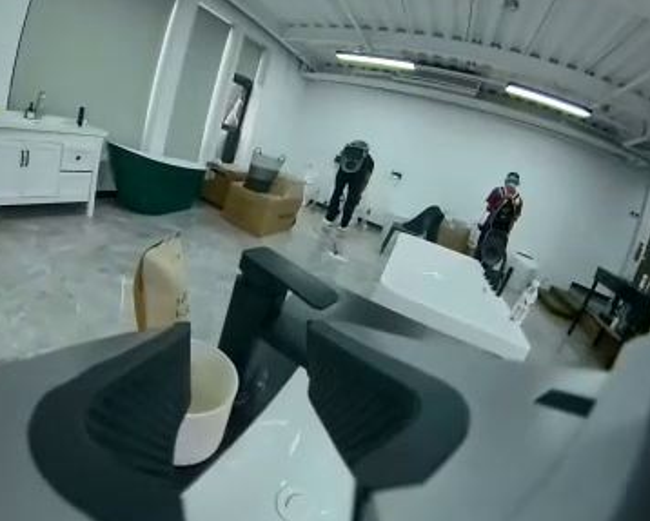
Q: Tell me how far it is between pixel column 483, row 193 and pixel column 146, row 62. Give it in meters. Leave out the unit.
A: 5.25
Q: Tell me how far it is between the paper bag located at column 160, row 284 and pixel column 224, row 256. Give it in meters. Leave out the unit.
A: 2.17
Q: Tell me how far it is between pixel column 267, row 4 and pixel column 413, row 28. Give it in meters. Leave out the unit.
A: 1.94
